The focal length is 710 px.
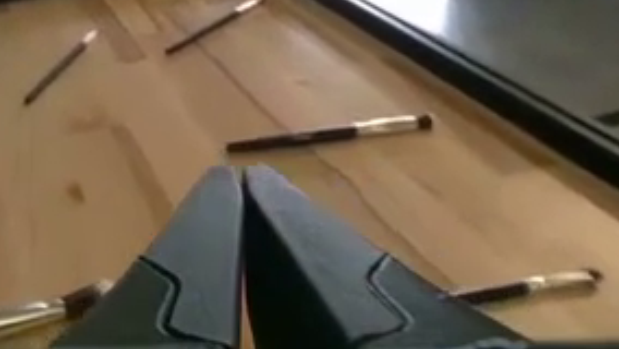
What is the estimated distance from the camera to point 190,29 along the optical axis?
0.614 meters

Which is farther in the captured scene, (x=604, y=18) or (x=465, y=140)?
(x=604, y=18)

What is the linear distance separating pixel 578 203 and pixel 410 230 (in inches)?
3.74

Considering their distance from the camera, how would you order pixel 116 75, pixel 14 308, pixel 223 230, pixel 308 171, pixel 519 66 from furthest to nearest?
pixel 519 66 > pixel 116 75 > pixel 308 171 > pixel 14 308 > pixel 223 230

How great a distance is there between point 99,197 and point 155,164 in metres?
0.045

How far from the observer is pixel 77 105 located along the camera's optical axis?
48.8 centimetres

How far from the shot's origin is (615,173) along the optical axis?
0.427 metres

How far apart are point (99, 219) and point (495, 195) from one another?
218 millimetres

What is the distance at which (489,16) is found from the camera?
2976mm

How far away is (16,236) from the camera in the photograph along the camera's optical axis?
0.365m

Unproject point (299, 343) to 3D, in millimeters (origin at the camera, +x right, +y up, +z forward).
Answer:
(-1, -18, 80)

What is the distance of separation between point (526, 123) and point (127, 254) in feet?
0.867

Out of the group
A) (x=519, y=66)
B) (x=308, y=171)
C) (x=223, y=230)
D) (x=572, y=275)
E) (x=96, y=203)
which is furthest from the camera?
(x=519, y=66)

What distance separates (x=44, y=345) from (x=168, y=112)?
0.218 m

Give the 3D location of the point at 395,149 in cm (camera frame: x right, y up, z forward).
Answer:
(5.1, 1.7, 45.5)

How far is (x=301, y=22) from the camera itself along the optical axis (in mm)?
634

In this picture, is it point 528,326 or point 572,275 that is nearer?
point 528,326

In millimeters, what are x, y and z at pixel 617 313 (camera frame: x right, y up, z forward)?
(131, -58, 346)

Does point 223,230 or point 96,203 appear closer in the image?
point 223,230

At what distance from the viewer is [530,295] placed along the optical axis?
1.156 ft

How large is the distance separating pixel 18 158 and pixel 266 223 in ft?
1.262

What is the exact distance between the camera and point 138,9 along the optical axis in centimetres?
65.7

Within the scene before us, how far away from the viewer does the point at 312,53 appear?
0.577 m
